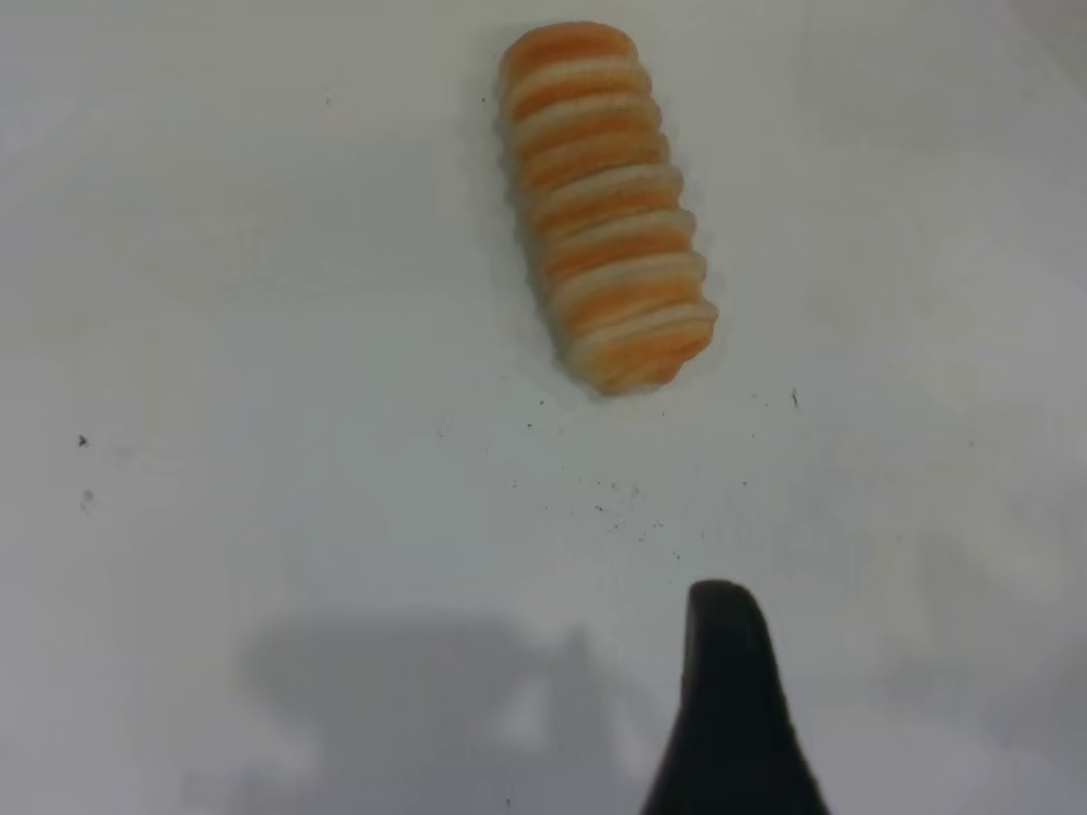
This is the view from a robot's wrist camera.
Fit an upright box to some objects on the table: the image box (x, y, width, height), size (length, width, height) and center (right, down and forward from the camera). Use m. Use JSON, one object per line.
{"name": "brown bread roll", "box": [501, 22, 216, 372], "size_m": [0.144, 0.059, 0.040], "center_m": [0.022, -0.076, 0.407]}

